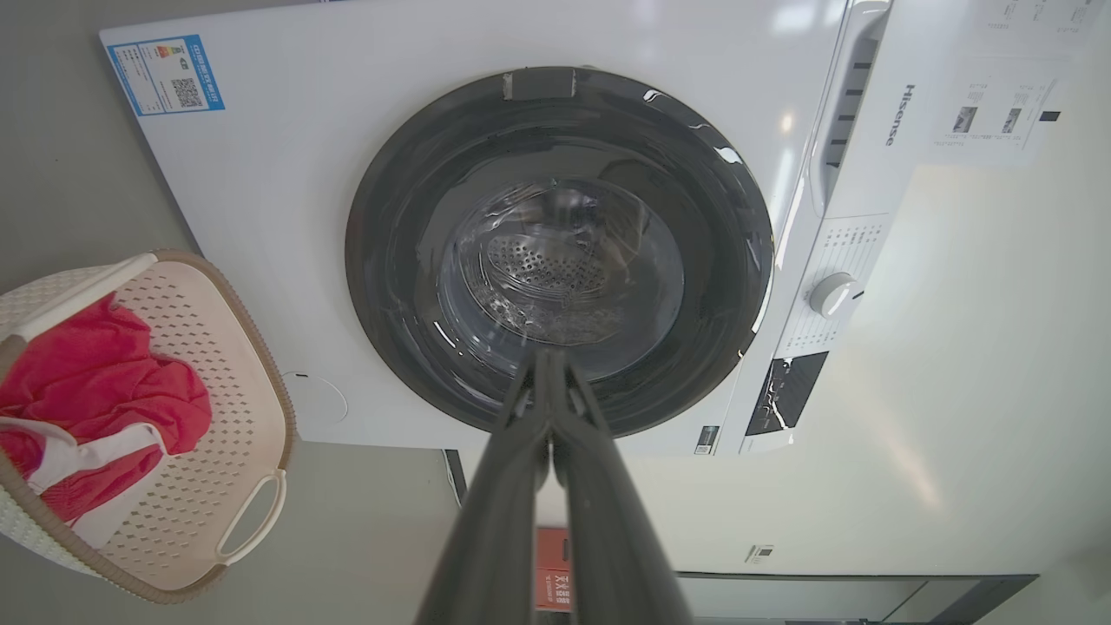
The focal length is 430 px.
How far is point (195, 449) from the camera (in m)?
0.518
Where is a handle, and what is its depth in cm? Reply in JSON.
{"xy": [226, 558], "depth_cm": 44.3}
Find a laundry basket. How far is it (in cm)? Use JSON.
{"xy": [163, 558], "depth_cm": 42.4}
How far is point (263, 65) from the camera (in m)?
0.443
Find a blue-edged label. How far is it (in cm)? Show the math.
Pixel: (163, 68)
Endpoints: (160, 39), (170, 113)
Size in the image = √((170 − 160)² + (113 − 39)²) = 75 px
Actual size ≈ 7.6 cm
Distance from the camera = focal length × actual size / size in the image = 430 × 7.6 / 75 = 43.6 cm
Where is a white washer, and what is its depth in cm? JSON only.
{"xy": [291, 85], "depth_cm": 45.2}
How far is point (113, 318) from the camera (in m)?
0.438
